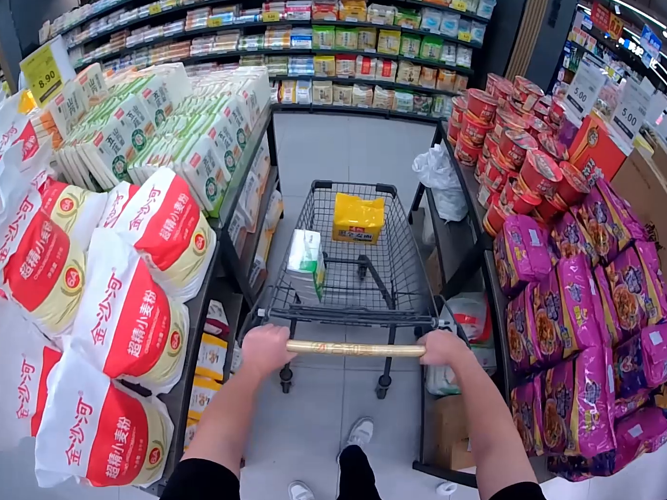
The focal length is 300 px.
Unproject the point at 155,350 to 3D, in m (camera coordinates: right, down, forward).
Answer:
(-0.356, 0.202, 0.487)

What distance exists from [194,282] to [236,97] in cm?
67.6

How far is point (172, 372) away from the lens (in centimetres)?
56.7

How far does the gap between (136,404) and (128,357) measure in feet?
0.345

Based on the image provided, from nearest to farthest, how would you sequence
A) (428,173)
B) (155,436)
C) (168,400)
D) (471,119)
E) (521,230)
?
(155,436) < (168,400) < (521,230) < (471,119) < (428,173)

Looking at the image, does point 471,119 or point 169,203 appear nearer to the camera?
point 169,203

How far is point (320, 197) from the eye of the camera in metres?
1.298

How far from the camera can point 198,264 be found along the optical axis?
0.706 meters

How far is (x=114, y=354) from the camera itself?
1.345ft

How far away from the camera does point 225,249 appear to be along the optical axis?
95.3cm

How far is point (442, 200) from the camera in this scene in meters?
1.404

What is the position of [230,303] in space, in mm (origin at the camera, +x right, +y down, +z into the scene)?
(-416, 217, 1132)

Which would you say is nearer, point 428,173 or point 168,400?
point 168,400

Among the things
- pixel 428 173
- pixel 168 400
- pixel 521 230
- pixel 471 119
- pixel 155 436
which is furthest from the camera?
pixel 428 173

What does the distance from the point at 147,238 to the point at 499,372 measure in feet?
3.212

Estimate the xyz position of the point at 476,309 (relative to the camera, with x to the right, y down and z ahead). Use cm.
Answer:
(56.0, 22.9, 104.2)

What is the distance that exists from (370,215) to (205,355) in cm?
83.9

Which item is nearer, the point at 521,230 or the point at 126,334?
the point at 126,334

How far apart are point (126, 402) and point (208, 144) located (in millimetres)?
715

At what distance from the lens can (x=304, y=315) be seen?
3.010 ft

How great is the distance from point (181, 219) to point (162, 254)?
0.330 ft

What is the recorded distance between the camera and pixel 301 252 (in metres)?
0.911

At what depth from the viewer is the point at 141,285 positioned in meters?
0.500
